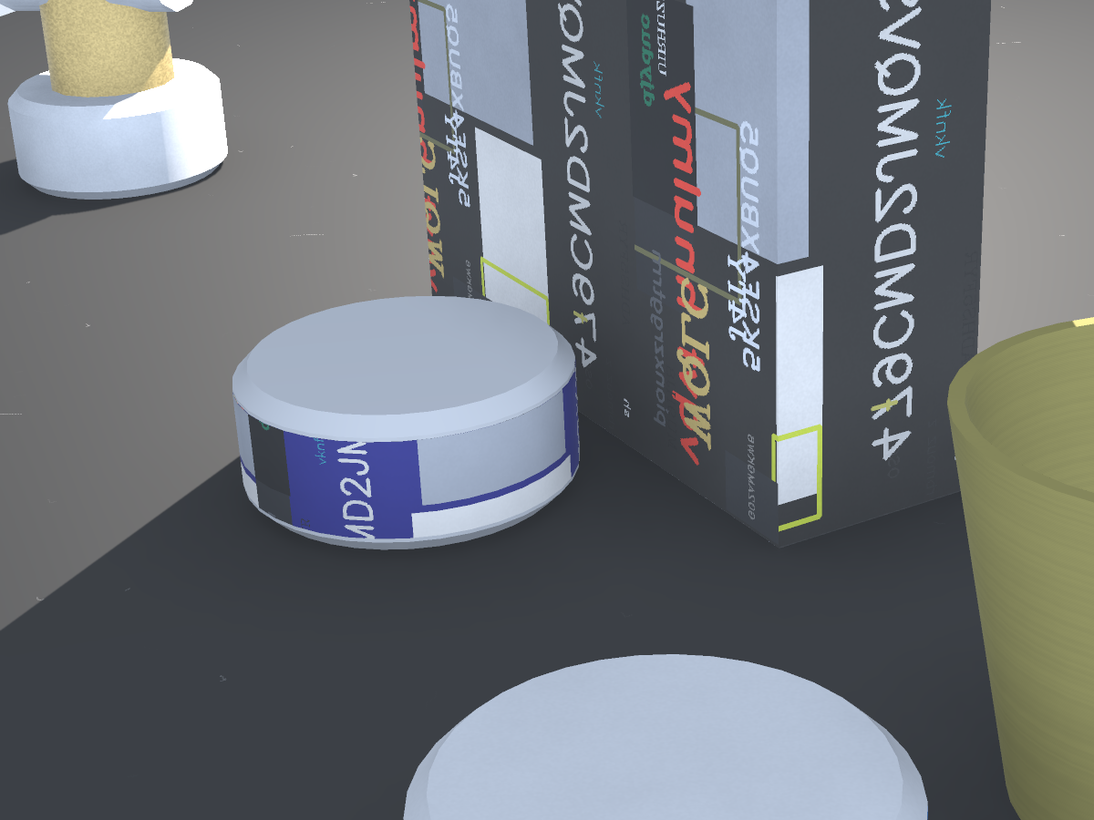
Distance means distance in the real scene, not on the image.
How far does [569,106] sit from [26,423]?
0.579 feet

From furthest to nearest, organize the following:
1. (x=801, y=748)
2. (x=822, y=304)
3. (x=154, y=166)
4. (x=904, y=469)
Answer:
(x=154, y=166) > (x=904, y=469) > (x=822, y=304) > (x=801, y=748)

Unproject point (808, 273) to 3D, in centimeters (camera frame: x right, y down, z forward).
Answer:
(5.8, -3.0, 45.2)

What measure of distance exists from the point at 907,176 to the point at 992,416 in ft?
0.32

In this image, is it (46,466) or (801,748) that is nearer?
(801,748)

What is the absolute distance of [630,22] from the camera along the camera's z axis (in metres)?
0.48

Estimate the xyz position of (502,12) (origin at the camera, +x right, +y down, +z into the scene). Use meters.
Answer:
(-0.012, -0.104, 0.536)

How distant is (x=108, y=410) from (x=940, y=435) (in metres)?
0.23

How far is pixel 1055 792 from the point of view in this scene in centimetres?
35.9

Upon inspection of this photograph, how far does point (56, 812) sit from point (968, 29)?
253 mm

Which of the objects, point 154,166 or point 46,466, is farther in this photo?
point 154,166

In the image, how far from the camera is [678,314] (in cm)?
49.1

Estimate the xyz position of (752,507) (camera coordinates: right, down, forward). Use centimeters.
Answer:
(4.8, 2.3, 48.2)

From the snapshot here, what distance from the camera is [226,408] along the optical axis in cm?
56.8

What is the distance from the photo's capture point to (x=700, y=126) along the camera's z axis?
0.46 m

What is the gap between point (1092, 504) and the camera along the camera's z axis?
320mm

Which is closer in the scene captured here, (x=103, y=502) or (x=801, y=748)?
(x=801, y=748)

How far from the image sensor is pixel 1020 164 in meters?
0.73

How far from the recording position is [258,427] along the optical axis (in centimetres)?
48.6

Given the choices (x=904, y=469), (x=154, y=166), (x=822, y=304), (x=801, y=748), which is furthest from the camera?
(x=154, y=166)

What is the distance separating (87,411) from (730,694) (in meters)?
0.27

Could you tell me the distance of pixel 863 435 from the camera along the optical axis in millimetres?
477

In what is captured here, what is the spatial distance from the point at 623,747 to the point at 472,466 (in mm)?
145
